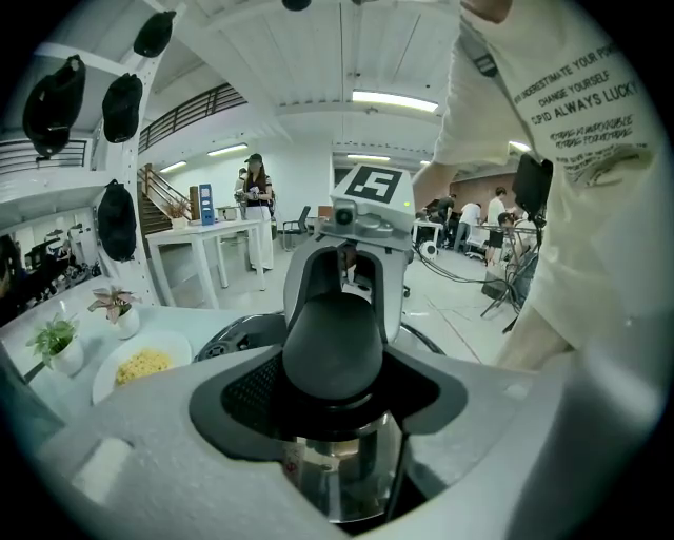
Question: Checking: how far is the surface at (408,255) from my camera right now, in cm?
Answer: approx. 15.9 cm

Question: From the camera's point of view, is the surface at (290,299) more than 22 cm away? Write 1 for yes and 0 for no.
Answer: 0

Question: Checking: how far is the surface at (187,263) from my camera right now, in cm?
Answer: approx. 123.8 cm

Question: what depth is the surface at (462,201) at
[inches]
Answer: approx. 166.1 in

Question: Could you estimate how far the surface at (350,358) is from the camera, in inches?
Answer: approx. 3.4 in

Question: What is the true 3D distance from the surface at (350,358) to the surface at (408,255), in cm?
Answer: approx. 12.1 cm

